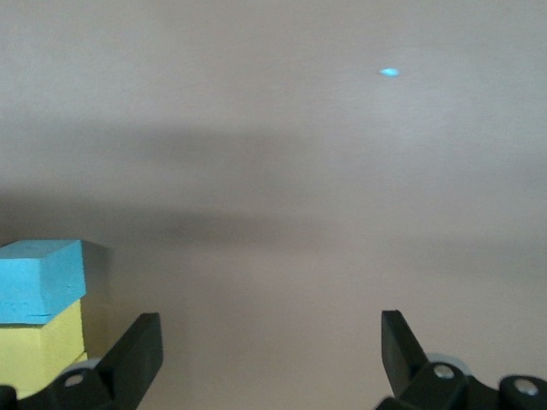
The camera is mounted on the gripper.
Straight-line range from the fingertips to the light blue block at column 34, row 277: 0.263 m.
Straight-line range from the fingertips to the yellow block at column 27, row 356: 0.295 m.
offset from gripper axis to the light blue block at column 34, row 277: 0.212 m to the left; 0.041 m down.
